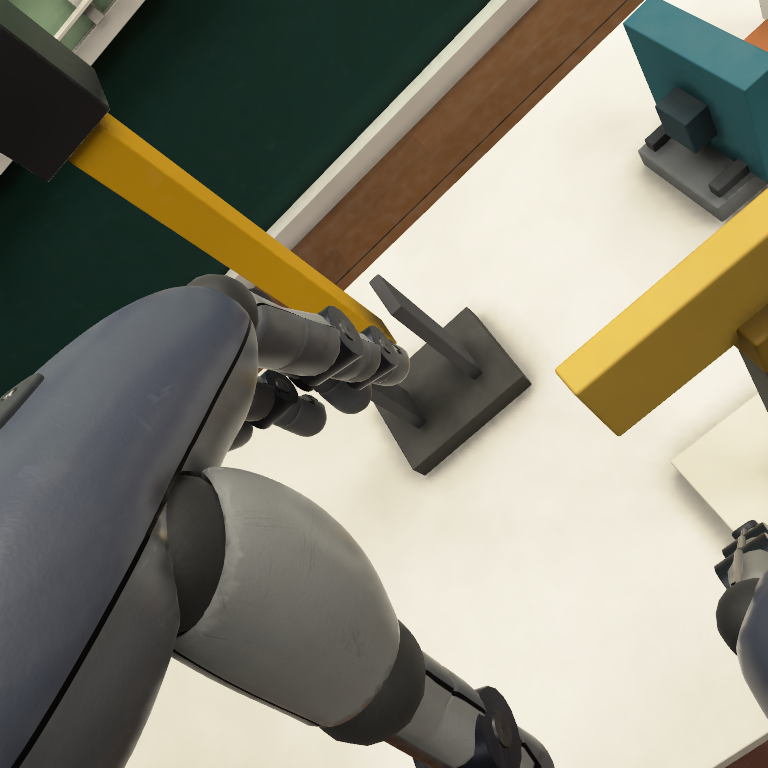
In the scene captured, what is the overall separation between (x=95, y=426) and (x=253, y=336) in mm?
44

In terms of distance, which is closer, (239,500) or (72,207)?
(239,500)

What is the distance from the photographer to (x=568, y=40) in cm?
214.8

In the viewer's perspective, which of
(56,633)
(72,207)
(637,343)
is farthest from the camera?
(72,207)

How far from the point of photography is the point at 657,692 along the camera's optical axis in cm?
66.6

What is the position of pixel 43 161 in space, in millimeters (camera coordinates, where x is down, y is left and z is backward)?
(-152, 233, -482)

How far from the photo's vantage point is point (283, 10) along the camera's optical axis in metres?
2.059

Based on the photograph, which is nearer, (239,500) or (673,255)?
(239,500)

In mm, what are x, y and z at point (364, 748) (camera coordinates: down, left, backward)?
(422, 23, -815)

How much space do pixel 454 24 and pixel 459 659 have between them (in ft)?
7.001

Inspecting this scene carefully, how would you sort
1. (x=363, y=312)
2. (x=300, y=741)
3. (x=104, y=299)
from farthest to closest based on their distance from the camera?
(x=104, y=299) > (x=300, y=741) > (x=363, y=312)

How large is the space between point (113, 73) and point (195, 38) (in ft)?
0.826

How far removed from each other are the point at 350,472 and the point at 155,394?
0.881 metres

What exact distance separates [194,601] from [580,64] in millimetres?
1079

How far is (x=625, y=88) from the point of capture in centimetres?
94.6

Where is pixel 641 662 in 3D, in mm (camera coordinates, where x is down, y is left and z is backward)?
(270, -250, -683)

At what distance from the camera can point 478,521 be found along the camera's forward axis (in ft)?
2.746

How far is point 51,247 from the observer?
2254mm

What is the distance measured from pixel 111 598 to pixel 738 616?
0.390 feet

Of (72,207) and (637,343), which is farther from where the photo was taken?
(72,207)

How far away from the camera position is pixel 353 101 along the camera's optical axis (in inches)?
92.39

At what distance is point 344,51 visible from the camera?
2.218m

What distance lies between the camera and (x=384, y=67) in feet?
7.581
